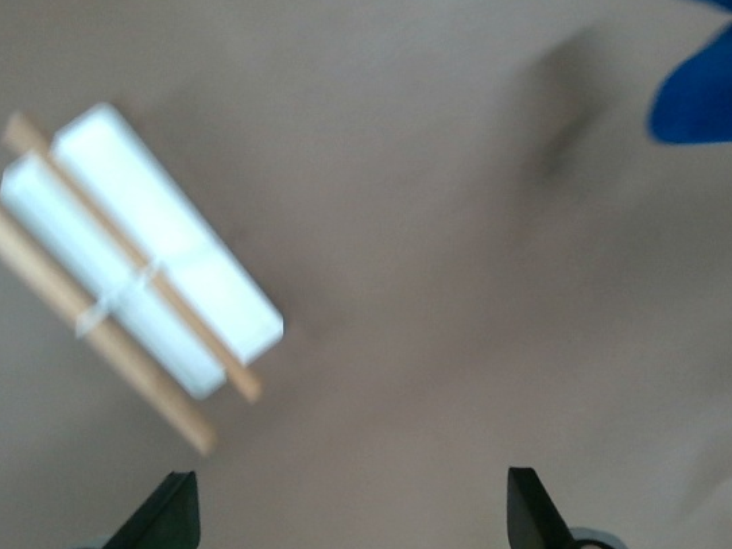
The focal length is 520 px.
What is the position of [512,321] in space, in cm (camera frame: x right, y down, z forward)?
(15.1, 4.8, 52.8)

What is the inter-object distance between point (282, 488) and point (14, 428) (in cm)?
25.0

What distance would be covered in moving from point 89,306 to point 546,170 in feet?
1.332

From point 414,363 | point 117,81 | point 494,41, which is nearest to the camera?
point 117,81

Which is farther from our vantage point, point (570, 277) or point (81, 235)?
point (570, 277)

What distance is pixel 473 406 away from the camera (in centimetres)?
54.2

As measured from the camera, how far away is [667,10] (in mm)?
485

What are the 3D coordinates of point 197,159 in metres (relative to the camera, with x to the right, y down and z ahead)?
(-0.144, -0.098, 0.454)

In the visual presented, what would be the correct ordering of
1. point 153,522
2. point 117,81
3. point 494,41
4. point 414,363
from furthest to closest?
point 414,363
point 494,41
point 117,81
point 153,522

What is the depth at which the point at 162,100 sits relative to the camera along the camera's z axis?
17.36 inches

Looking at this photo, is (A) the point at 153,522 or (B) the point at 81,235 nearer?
(A) the point at 153,522

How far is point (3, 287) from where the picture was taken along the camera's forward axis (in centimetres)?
45.4

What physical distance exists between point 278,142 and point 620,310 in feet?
1.278

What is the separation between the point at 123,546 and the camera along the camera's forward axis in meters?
0.116

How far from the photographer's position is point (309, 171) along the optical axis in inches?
18.48

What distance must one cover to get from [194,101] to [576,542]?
43.5 centimetres

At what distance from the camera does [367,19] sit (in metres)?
0.450

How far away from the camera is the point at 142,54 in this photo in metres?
0.432

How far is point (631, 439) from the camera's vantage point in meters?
0.581

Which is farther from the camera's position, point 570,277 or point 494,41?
point 570,277

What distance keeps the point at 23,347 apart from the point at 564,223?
0.513 m

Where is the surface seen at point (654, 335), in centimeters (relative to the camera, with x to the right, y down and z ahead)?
(31.7, 6.7, 55.6)

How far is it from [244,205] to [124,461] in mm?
270
